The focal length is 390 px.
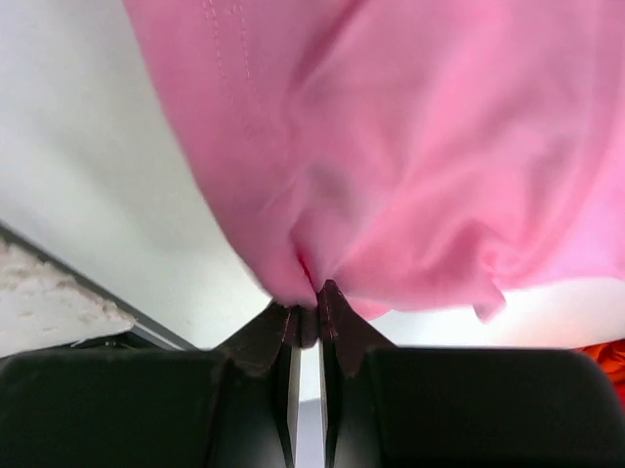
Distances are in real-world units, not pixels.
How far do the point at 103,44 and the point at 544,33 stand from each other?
0.11 meters

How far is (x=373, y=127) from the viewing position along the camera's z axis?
0.11 meters

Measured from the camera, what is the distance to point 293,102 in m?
0.11

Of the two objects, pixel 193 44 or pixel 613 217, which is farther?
pixel 613 217

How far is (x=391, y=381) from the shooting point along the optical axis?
40 mm

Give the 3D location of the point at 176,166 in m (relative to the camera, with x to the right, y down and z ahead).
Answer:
(-0.041, -0.021, 0.119)

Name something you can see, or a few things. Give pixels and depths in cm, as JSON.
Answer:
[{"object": "cloth", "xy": [410, 145], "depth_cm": 12.1}]

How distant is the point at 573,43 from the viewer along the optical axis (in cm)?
10.3

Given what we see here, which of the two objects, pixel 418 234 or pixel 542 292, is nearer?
pixel 418 234

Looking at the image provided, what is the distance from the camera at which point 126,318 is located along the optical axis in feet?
0.68

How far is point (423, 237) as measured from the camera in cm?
15.9

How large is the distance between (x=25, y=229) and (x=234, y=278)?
86 mm

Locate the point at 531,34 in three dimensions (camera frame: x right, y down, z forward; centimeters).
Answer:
(5.8, -5.2, 9.9)

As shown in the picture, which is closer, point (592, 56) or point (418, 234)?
point (592, 56)

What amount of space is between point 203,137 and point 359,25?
51 millimetres

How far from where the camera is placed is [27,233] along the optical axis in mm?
136

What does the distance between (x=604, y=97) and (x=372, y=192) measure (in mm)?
77

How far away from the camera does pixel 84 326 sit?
20.3cm
